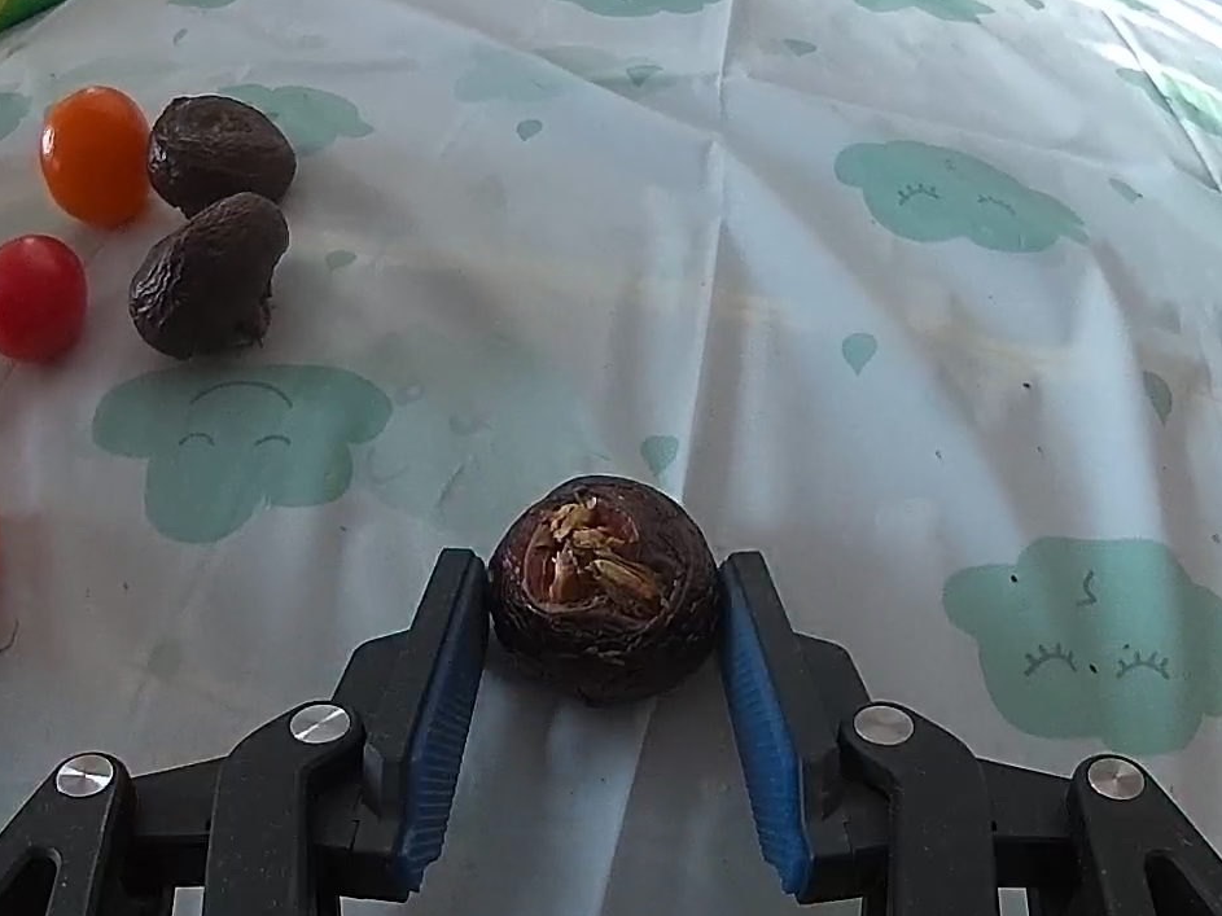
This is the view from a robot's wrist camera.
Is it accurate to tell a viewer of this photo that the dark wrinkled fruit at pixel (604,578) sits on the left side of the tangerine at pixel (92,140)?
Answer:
No
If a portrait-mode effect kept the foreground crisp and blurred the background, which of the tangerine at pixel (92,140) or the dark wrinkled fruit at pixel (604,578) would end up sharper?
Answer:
The dark wrinkled fruit
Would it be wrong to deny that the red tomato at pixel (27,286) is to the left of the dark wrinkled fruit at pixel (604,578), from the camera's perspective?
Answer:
Yes
